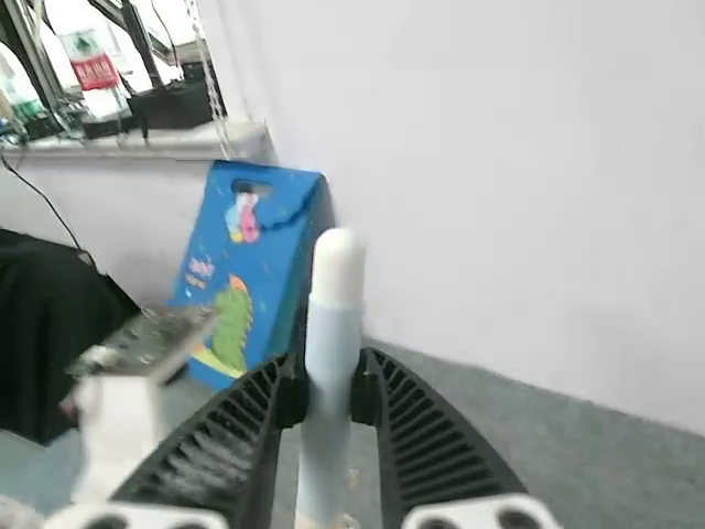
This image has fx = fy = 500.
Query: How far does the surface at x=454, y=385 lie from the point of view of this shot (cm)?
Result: It's about 52.6 cm away.
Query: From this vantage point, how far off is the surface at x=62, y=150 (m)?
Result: Maybe 0.881 m.
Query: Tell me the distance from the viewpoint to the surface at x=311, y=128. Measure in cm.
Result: About 53.6 cm from the camera.
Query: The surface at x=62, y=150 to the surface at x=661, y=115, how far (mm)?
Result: The distance is about 921 mm.
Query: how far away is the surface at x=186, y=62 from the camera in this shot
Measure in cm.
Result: I'd estimate 70.8 cm.
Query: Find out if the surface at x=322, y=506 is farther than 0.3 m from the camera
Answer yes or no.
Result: no
